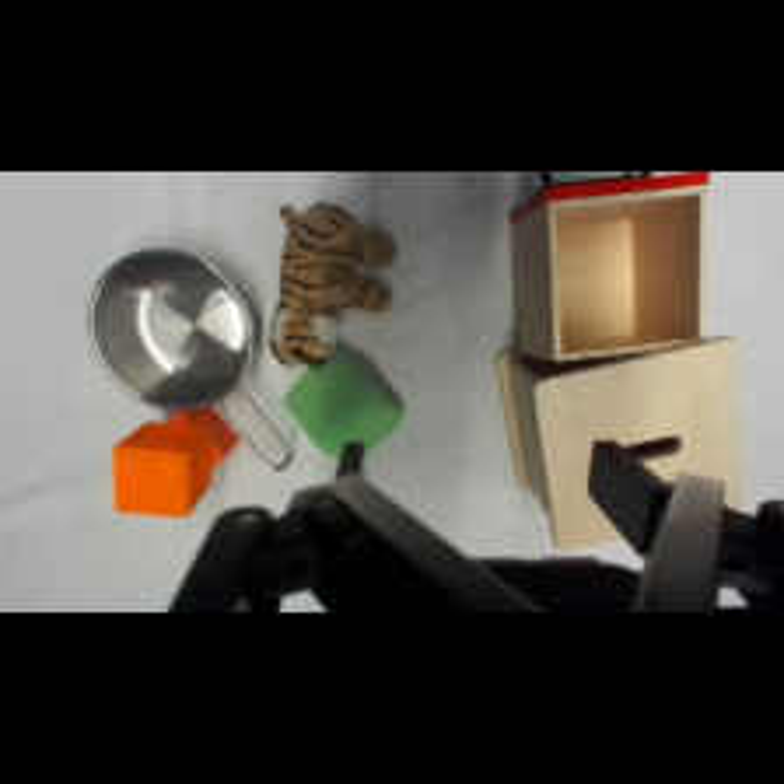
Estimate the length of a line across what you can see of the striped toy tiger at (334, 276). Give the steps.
Actual size ≈ 12.2 cm
Opposite edges: (327, 360), (340, 206)
Apparent size = √((340 - 327)² + (360 - 206)²) = 155 px
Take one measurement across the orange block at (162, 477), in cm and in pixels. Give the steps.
Actual size ≈ 7.5 cm
Opposite edges: (162, 425), (162, 516)
Apparent size = 516 - 425 = 91 px
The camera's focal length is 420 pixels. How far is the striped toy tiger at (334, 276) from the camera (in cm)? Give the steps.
Distance = focal length × actual size / apparent size = 420 × 12.2 / 155 = 33.1 cm
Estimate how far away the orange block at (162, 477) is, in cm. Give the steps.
Distance = focal length × actual size / apparent size = 420 × 7.5 / 91 = 34.6 cm
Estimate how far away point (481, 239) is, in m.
0.389
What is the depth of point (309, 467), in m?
0.443
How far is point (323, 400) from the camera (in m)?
0.392
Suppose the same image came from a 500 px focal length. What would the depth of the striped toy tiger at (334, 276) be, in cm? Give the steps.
Distance = focal length × actual size / apparent size = 500 × 12.2 / 155 = 39.4 cm
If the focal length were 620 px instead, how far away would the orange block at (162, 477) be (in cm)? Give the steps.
Distance = focal length × actual size / apparent size = 620 × 7.5 / 91 = 51.1 cm
